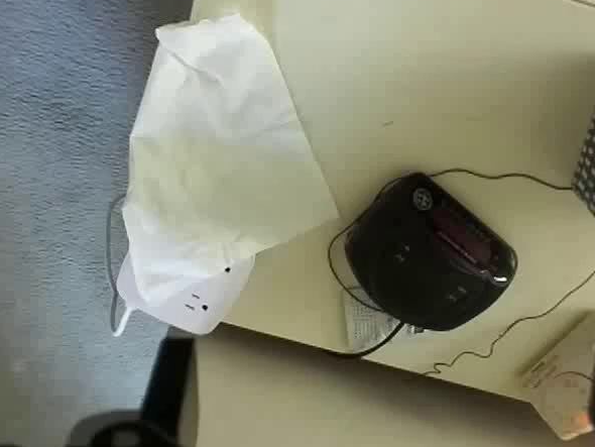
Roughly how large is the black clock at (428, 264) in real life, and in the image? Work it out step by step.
True size ≈ 12.7 cm
Endpoints: (365, 209), (483, 311)
Size in the image = sqrt((483 - 365)^2 + (311 - 209)^2) = 156 px
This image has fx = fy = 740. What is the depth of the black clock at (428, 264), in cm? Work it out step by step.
Depth = focal length * true size / size in the image = 740 * 12.7 / 156 = 60.2 cm
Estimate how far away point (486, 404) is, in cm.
72.7
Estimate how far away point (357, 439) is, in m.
0.652
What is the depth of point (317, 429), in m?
0.649
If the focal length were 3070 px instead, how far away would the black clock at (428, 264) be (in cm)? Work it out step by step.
Depth = focal length * true size / size in the image = 3070 * 12.7 / 156 = 249.9 cm
